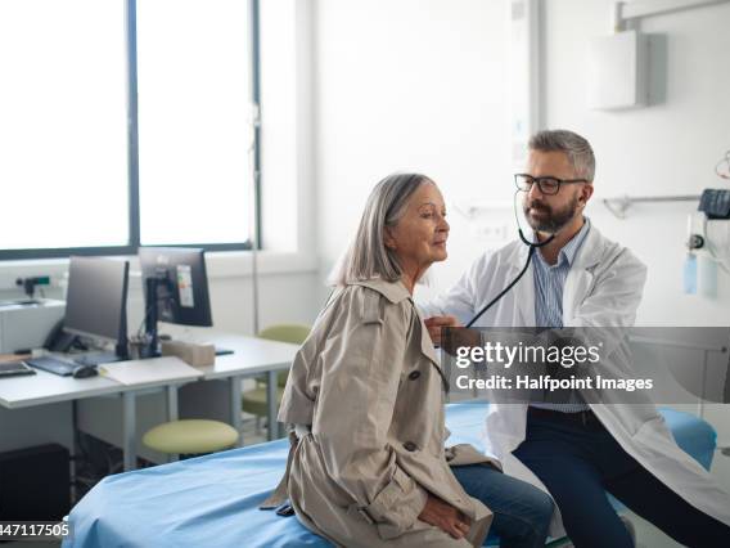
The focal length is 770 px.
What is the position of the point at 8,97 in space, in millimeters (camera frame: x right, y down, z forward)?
(-1878, -931, 4063)

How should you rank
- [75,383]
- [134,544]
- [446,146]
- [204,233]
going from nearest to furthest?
[134,544], [75,383], [446,146], [204,233]

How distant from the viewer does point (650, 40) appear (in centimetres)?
319

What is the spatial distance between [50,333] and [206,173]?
6.11ft

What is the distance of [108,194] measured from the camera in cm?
451

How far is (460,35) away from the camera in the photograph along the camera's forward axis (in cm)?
404

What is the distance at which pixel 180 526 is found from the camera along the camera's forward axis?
1.77 metres

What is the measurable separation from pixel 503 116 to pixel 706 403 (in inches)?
64.9

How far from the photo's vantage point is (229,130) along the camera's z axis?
5112mm

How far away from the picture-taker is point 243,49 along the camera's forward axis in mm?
5138

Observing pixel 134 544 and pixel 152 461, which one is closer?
pixel 134 544

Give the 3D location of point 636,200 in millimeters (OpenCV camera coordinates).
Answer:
(1154, -314, 3258)

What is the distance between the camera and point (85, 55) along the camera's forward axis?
4.40m

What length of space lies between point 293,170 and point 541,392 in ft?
10.3

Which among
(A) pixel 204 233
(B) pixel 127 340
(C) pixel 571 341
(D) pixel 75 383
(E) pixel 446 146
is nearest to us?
(C) pixel 571 341

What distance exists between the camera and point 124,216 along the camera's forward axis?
4560mm

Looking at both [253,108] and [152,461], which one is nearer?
[152,461]

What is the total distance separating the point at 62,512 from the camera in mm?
3249

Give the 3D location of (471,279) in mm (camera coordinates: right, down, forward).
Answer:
(332, 18, 2406)

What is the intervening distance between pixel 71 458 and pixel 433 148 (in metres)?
2.40

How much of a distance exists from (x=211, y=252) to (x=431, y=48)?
1.87 meters

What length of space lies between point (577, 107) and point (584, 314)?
1712mm
